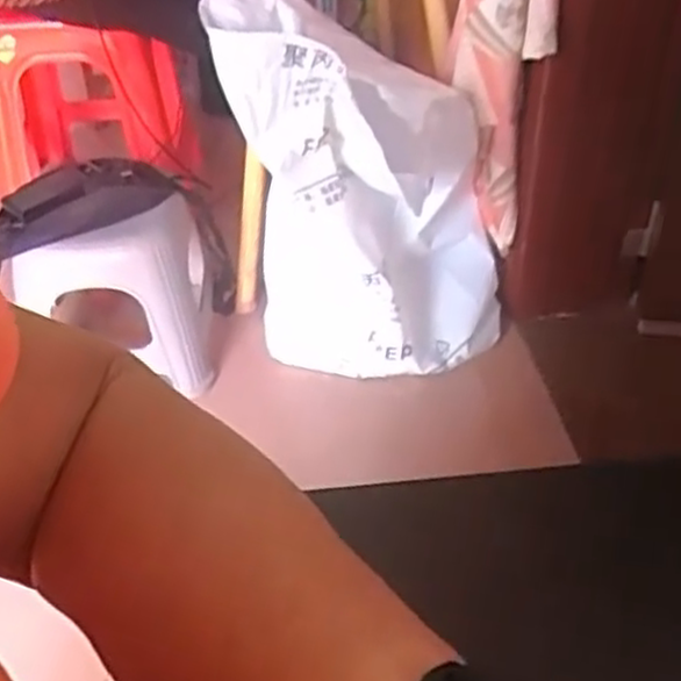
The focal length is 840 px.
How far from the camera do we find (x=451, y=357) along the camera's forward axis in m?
1.478

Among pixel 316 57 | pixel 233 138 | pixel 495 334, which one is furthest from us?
pixel 233 138

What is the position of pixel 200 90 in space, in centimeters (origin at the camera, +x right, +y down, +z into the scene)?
(-32.1, -57.4, 189.1)

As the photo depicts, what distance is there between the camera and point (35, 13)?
4.504 feet

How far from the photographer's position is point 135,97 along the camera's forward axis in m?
1.519

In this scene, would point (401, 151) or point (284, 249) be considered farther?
point (284, 249)

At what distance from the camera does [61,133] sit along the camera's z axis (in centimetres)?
184.0

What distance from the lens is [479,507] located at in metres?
0.371

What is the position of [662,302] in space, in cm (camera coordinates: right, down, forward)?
(61.4, -7.3, 160.9)

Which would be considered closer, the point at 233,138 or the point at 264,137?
the point at 264,137

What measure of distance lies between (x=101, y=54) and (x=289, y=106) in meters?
0.481

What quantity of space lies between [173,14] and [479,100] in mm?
512

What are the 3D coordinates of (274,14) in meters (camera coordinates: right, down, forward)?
(-0.090, -0.446, 1.124)

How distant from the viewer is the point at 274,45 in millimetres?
1101

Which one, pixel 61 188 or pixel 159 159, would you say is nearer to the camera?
pixel 61 188

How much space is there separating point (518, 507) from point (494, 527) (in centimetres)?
1.4

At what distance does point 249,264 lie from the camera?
1506 millimetres

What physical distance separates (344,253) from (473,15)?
0.398 meters

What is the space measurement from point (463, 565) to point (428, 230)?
1099 mm

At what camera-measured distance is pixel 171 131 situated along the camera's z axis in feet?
5.230

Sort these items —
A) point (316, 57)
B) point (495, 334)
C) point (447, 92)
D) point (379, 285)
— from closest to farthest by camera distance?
point (316, 57) < point (447, 92) < point (379, 285) < point (495, 334)

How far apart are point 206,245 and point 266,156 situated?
0.354m

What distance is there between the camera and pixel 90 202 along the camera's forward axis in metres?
1.302
